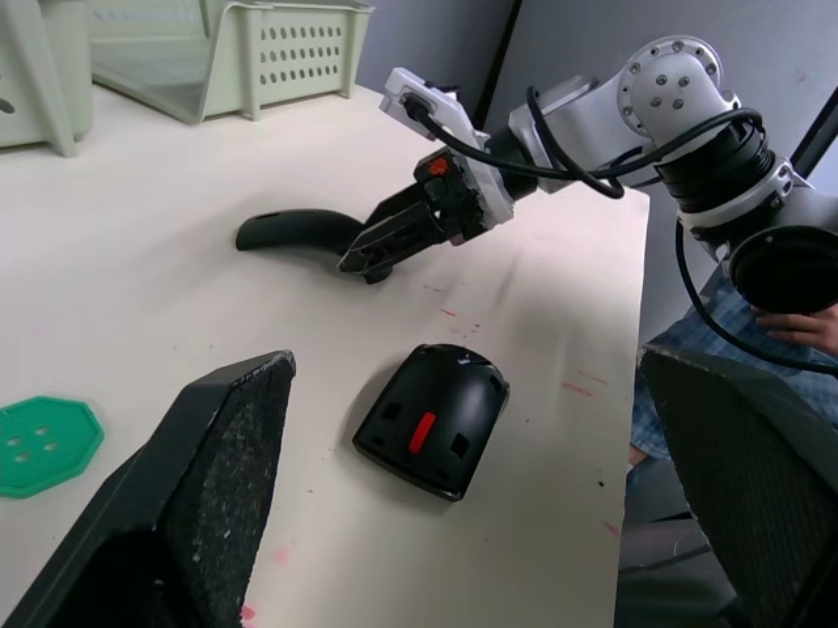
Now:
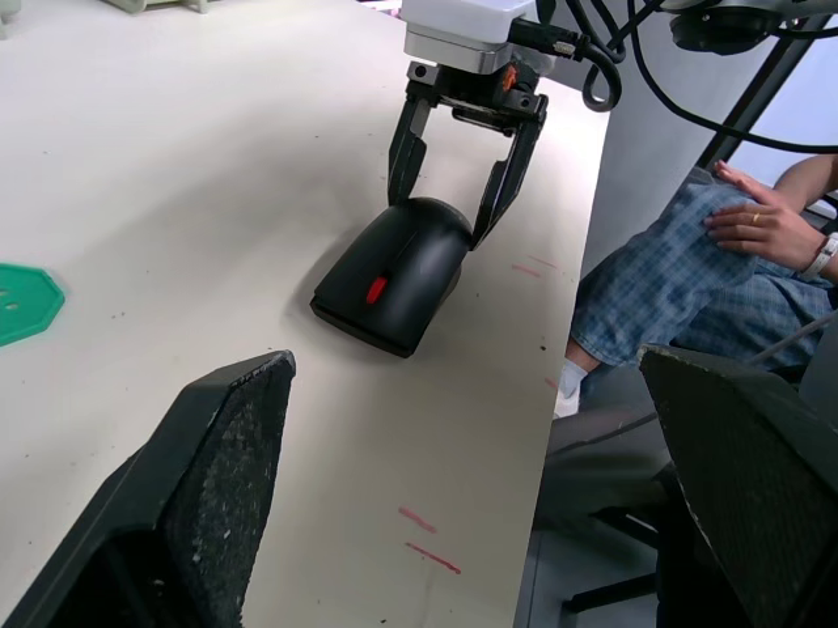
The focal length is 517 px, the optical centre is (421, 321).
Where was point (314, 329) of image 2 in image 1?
[360, 467]
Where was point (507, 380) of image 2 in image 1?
[564, 525]
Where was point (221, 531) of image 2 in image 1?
on the gripper
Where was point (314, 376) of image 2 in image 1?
[358, 525]
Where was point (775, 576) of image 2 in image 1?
on the gripper
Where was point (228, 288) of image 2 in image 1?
hidden
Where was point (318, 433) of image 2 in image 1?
[362, 599]
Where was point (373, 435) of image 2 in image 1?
[421, 600]
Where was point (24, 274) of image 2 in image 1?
[67, 408]
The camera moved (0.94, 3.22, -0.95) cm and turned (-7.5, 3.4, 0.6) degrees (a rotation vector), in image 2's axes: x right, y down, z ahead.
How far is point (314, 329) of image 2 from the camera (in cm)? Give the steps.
Same point in image 1: (360, 467)
Lens distortion: small
Without the rotation = (360, 467) rotated by (7.5, -3.4, -0.6) degrees = (332, 398)
Parallax in y = 398 - 329 = 69 px
Pixels from centre = 398 - 321 = 77 px
Depth = (focal length · move down - pixels from centre · move ahead) / parallax = (517 · 3.22 - 77 · (-0.95)) / 69 = (1664.74 - (-73.15)) / 69 = 1737.89 / 69 = 25.2 cm
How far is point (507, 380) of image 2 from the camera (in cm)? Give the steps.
Same point in image 1: (564, 525)
Lens distortion: small
Without the rotation = (564, 525) rotated by (7.5, -3.4, -0.6) degrees = (528, 447)
Parallax in y = 447 - 380 = 67 px
Pixels from centre = 447 - 321 = 126 px
Depth = (focal length · move down - pixels from centre · move ahead) / parallax = (517 · 3.22 - 126 · (-0.95)) / 67 = (1664.74 - (-119.7)) / 67 = 1784.44 / 67 = 26.6 cm
